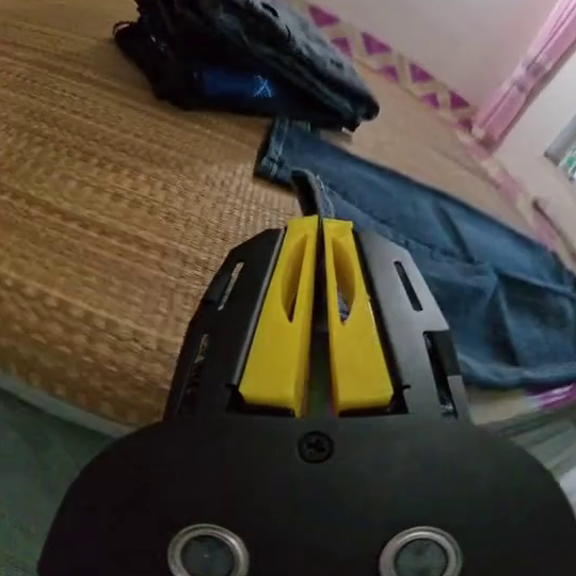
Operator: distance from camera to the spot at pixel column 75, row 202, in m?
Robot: The camera is 0.224 m from the spot at pixel column 75, row 202.
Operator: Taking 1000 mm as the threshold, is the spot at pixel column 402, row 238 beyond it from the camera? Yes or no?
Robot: No
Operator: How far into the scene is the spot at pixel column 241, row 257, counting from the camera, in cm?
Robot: Roughly 10.1 cm.
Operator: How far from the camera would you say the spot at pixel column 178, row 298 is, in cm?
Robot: Close to 22.8 cm.
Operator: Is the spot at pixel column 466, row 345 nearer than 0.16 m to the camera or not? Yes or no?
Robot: No
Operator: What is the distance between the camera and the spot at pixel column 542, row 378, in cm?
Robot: The camera is 40.0 cm from the spot at pixel column 542, row 378.
